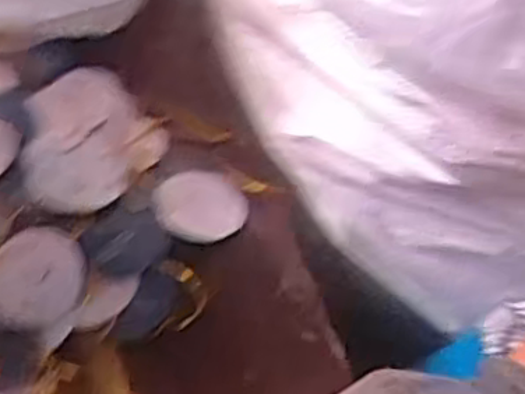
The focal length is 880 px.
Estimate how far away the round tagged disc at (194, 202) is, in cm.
51.8
